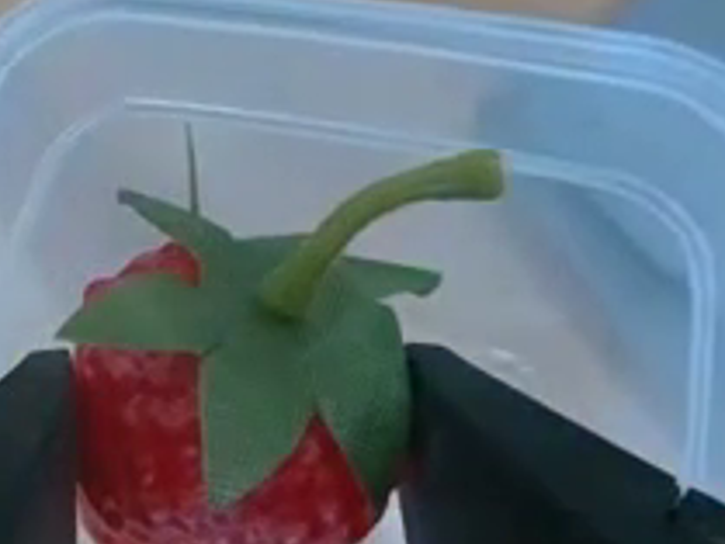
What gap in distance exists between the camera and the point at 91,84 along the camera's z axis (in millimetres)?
179

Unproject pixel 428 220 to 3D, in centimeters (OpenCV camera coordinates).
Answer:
(1.2, -1.1, 24.2)

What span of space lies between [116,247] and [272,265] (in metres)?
0.12

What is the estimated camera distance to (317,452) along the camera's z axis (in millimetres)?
91

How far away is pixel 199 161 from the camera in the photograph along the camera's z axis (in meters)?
0.20

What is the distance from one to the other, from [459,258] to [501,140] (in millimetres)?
60

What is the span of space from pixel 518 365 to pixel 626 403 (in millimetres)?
20

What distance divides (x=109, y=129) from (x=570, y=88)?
75mm

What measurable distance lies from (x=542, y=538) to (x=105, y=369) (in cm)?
3.7

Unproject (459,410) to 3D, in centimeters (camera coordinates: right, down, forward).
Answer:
(0.7, 1.1, 9.3)

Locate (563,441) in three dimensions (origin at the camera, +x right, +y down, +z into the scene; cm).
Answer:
(1.4, 1.2, 8.8)

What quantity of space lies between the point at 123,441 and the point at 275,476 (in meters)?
0.01

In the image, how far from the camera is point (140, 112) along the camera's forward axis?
0.19 m

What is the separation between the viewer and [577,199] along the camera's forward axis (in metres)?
0.23

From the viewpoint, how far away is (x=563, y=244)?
0.23 m

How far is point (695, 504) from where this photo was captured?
79 millimetres

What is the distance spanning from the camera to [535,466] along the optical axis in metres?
0.08

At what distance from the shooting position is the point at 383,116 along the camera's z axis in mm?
183
